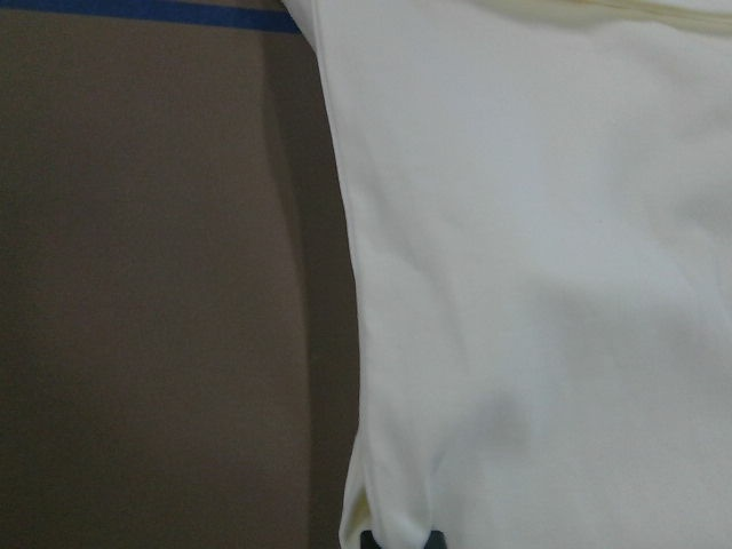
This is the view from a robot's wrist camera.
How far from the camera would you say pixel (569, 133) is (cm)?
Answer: Around 21.7 cm.
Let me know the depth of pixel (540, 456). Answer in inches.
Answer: Around 7.0 in.
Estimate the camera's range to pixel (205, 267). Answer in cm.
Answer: Around 18.1 cm.
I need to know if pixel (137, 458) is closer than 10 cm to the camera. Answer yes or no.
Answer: No.
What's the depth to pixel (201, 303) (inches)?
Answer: Around 7.0 in.
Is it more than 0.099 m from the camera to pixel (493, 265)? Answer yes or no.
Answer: Yes.
